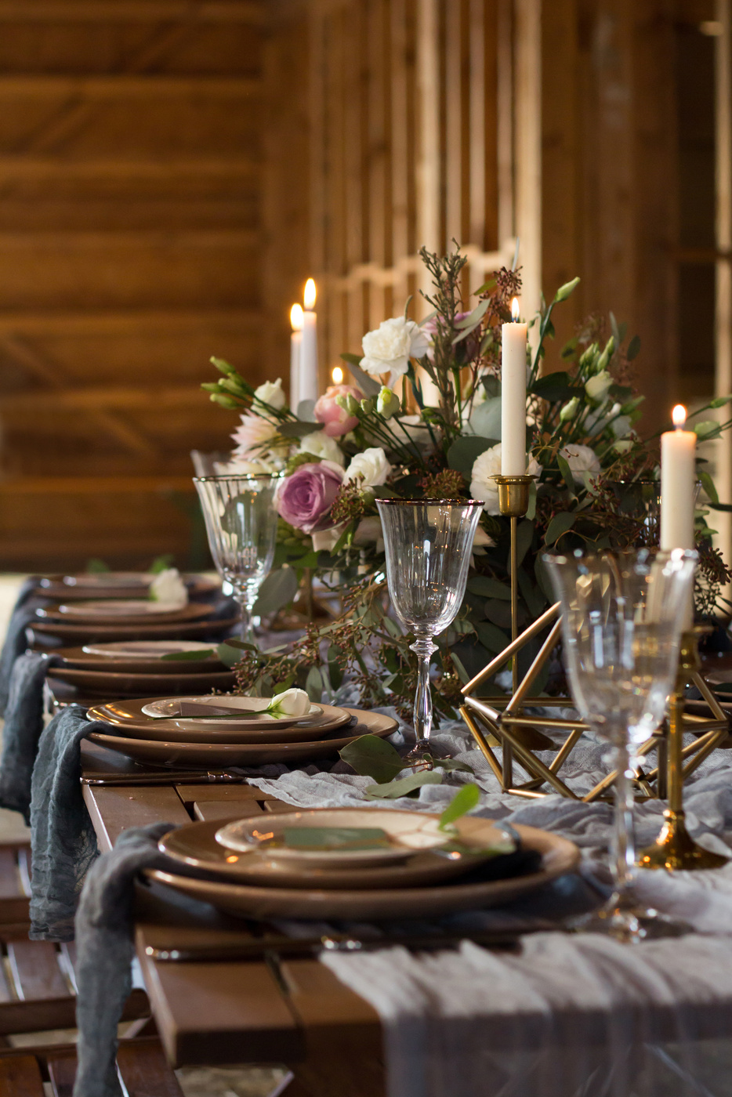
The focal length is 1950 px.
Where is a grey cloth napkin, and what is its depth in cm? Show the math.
Position in the image: (59, 826)
Edge pixels: (52, 940), (70, 705)
Size in the image = sqrt((70 - 52)^2 + (940 - 705)^2) = 236 px
True size ≈ 20.7 cm
Depth = focal length * true size / size in the image = 1950 * 20.7 / 236 = 171.0 cm
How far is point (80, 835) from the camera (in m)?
1.712
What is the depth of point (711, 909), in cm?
129.5
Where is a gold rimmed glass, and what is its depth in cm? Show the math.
Position in the image: (427, 581)
Edge pixels: (421, 762), (429, 499)
Size in the image = sqrt((429 - 421)^2 + (762 - 499)^2) = 263 px
True size ≈ 22.3 cm
Depth = focal length * true size / size in the image = 1950 * 22.3 / 263 = 165.3 cm
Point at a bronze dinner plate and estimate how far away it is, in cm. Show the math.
Position in the image: (382, 897)
Edge pixels: (151, 877), (576, 864)
Size in the image = sqrt((576 - 151)^2 + (877 - 864)^2) = 425 px
True size ≈ 27.2 cm
Depth = focal length * true size / size in the image = 1950 * 27.2 / 425 = 124.8 cm
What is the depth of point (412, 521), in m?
1.630
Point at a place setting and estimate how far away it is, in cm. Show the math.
Position in the image: (230, 729)
Edge pixels: (89, 733), (396, 729)
Size in the image = sqrt((396 - 89)^2 + (733 - 729)^2) = 307 px
True size ≈ 27.1 cm
Depth = focal length * true size / size in the image = 1950 * 27.1 / 307 = 172.1 cm
